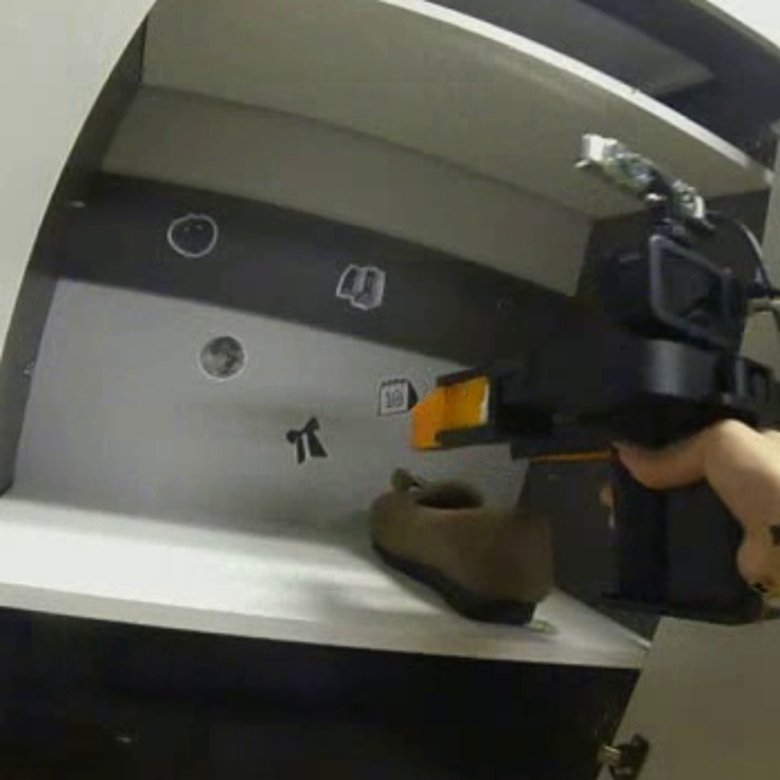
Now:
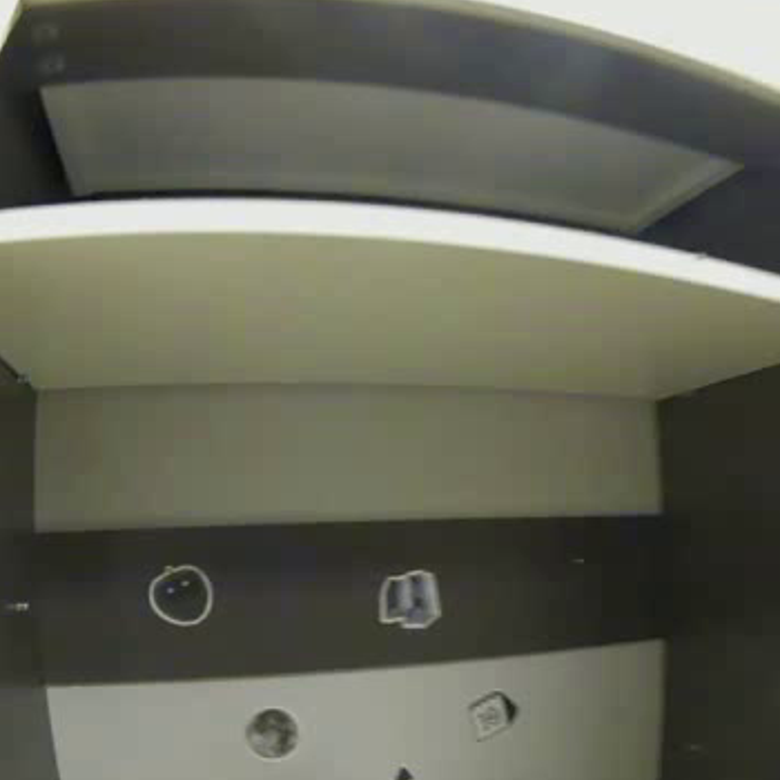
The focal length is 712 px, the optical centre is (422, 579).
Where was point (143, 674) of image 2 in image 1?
[139, 284]
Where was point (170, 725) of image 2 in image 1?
[145, 329]
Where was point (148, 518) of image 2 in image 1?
[189, 180]
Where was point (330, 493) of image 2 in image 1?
[332, 202]
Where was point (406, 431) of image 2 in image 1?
[402, 179]
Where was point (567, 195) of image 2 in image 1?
[585, 63]
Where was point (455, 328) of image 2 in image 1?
[466, 104]
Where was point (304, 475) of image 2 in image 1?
[317, 185]
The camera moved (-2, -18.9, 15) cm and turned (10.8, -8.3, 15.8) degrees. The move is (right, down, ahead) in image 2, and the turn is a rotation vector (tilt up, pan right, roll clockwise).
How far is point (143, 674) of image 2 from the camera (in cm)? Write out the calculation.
Same point in image 1: (139, 284)
Lens distortion: too large to triangulate
Depth ≈ 47.1 cm
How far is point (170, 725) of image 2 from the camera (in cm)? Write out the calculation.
Same point in image 1: (145, 329)
Lens distortion: too large to triangulate
Depth ≈ 47.6 cm
